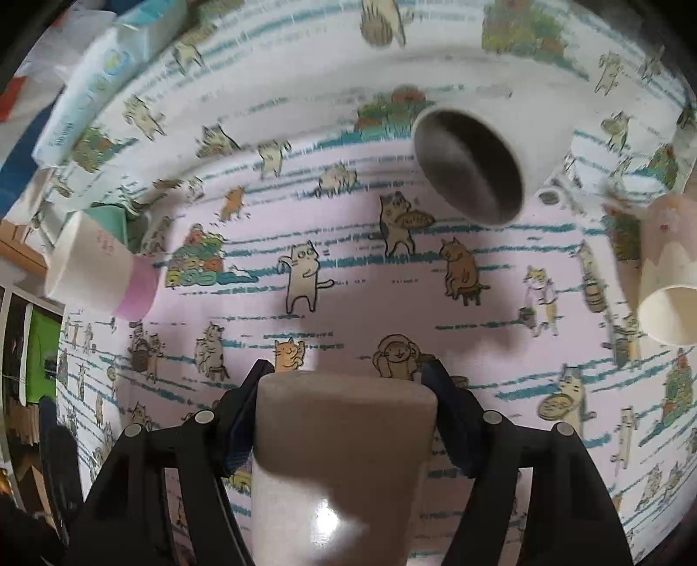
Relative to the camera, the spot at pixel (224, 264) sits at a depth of 0.197 metres.
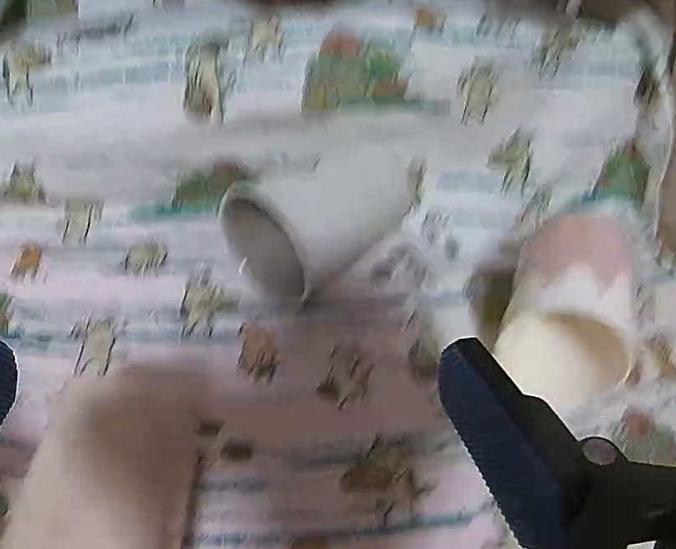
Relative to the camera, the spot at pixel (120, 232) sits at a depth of 0.367 metres.
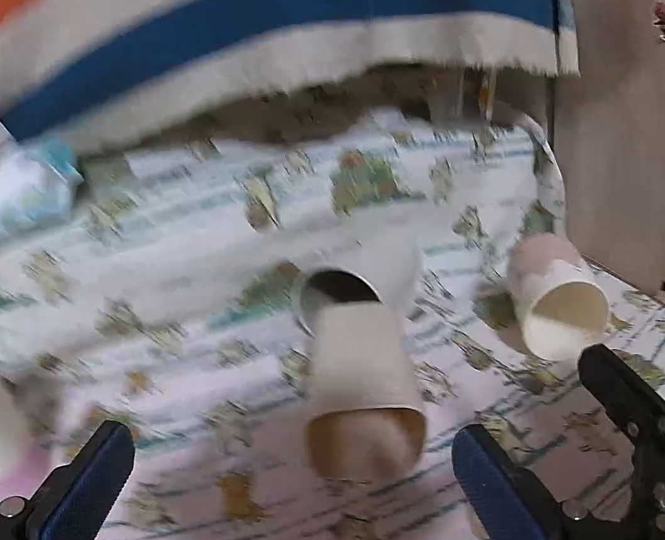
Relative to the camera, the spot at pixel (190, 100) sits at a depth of 0.320 metres.
